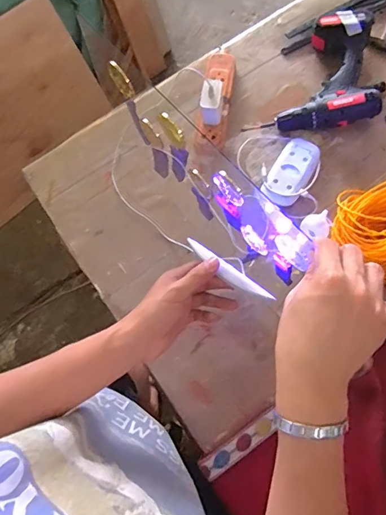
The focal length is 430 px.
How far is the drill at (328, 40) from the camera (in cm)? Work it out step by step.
Edge pixels: (242, 130), (371, 15)
True size ≈ 31.3 cm
Size in the image = √((371 − 242)² + (130 − 15)²) = 173 px
Depth = focal length × true size ÷ size in the image = 430 × 31.3 ÷ 173 = 77.8 cm
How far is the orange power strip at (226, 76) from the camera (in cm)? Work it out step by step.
Edge pixels: (224, 50), (209, 141)
True size ≈ 16.6 cm
Size in the image = √((224 − 209)² + (141 − 50)²) = 92 px
Depth = focal length × true size ÷ size in the image = 430 × 16.6 ÷ 92 = 77.6 cm
